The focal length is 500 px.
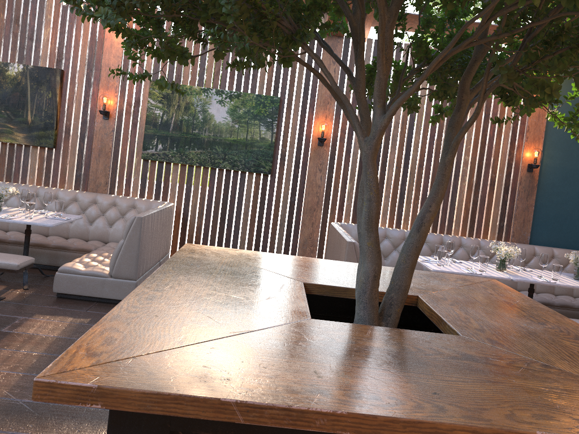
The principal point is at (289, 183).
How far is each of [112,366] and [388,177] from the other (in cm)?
561

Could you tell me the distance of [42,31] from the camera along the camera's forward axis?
6295 mm

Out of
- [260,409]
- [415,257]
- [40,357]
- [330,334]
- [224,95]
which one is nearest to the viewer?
[260,409]

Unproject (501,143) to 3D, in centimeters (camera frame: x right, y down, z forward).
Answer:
(277, -51, 652)

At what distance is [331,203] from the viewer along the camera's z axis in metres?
6.46

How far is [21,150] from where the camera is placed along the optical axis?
6330 mm

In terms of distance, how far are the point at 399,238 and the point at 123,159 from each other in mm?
3632

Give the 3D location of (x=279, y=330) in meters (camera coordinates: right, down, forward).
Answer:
(-0.03, 0.45, 1.53)

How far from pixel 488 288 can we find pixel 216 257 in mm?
1397

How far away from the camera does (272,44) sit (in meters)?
2.06

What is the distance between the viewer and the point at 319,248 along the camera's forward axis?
6.48 metres

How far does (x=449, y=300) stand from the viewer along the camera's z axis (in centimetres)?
219

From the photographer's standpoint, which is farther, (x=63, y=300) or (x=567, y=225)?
(x=567, y=225)

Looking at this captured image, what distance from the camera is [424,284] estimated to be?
248cm

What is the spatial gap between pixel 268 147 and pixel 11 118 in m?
3.22

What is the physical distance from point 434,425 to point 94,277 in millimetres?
4201

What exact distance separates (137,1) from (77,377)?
126 centimetres

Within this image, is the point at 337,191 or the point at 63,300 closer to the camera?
the point at 63,300

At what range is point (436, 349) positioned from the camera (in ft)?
5.03

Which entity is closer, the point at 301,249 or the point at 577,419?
the point at 577,419

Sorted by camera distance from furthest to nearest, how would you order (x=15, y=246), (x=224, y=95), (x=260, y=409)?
1. (x=224, y=95)
2. (x=15, y=246)
3. (x=260, y=409)

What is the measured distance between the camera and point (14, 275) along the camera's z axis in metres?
5.25

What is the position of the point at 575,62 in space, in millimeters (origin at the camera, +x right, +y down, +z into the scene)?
(878, -372, 1537)
